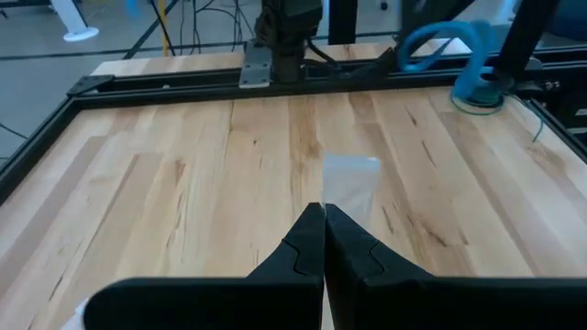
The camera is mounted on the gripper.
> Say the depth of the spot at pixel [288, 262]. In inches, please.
around 2.5 inches
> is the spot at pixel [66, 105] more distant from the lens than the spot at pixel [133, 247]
yes
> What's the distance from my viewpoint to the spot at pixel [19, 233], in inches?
around 13.1 inches
